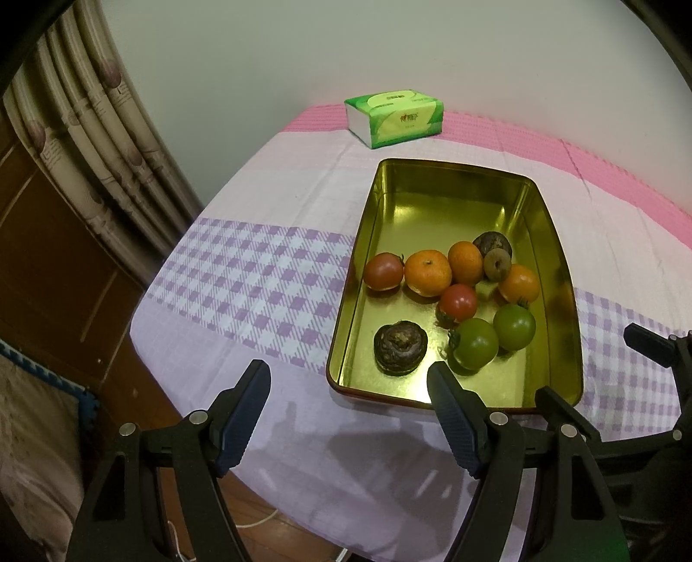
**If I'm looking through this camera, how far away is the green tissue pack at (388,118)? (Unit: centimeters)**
about 31.5 centimeters

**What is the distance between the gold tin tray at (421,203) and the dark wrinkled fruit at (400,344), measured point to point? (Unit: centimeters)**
about 17.2 centimeters

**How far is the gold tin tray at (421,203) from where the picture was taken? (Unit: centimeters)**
about 27.4 centimeters

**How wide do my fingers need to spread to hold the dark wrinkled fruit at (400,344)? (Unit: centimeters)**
about 3.8 centimeters

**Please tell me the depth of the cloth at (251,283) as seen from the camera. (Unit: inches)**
about 10.0 inches

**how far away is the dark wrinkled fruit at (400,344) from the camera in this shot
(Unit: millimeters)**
about 175 millimeters

